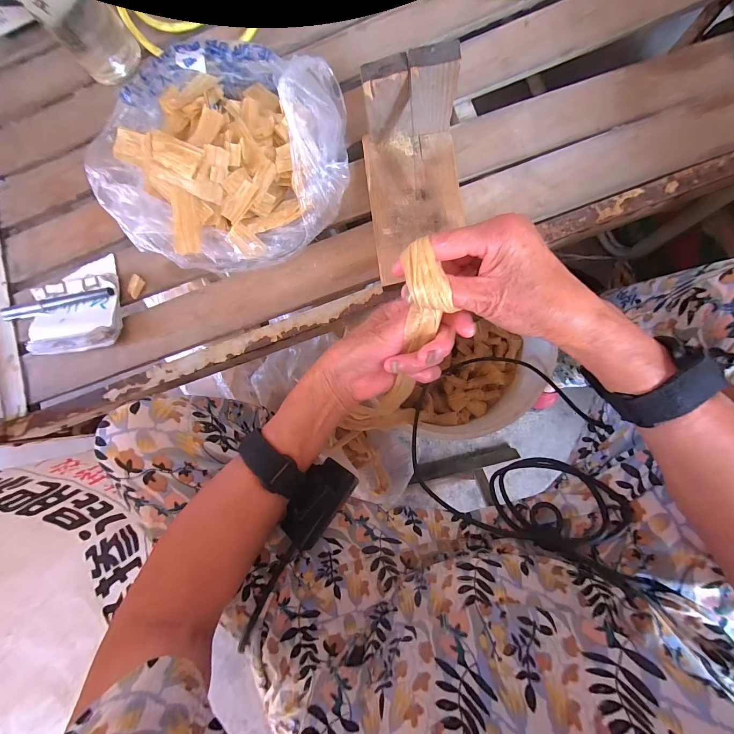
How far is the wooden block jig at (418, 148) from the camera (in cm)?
29.5
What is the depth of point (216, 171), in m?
0.305
